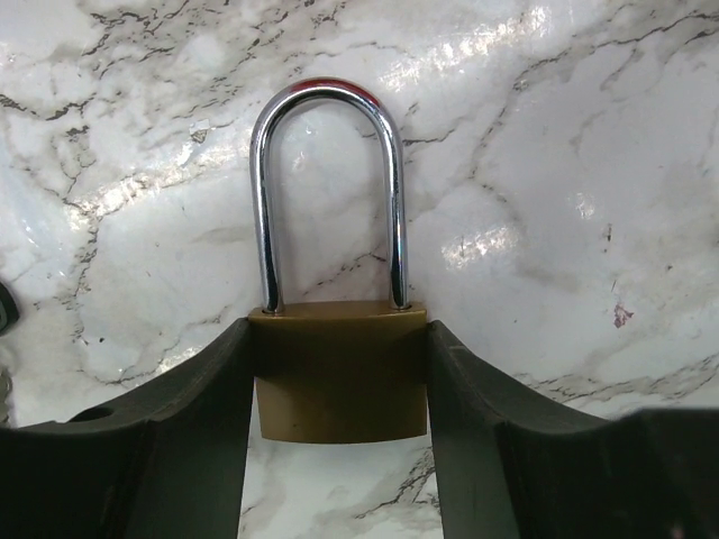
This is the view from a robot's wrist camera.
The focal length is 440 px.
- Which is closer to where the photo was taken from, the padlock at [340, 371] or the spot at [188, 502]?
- The spot at [188, 502].
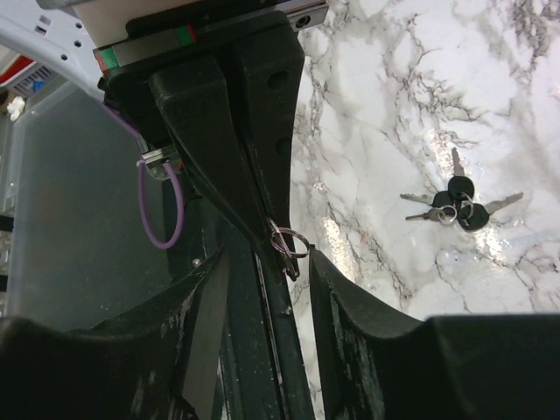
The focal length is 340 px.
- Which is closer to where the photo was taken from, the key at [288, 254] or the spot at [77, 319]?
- The key at [288, 254].
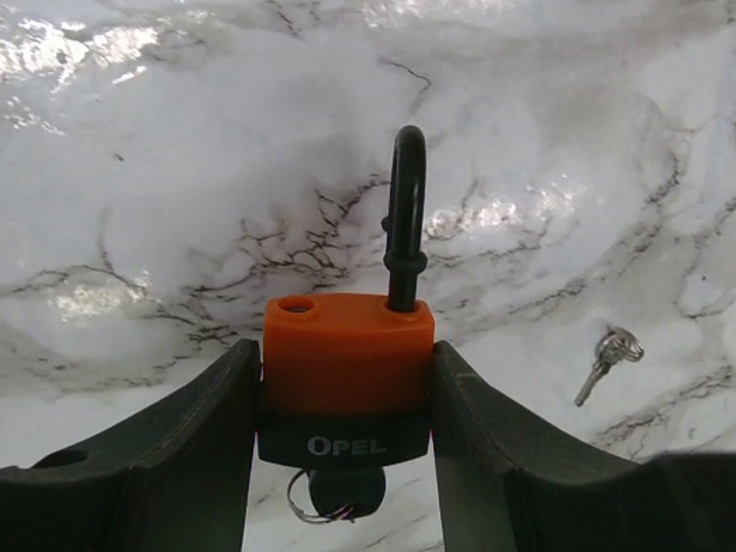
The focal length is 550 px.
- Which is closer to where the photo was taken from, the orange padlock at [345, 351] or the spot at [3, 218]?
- The orange padlock at [345, 351].
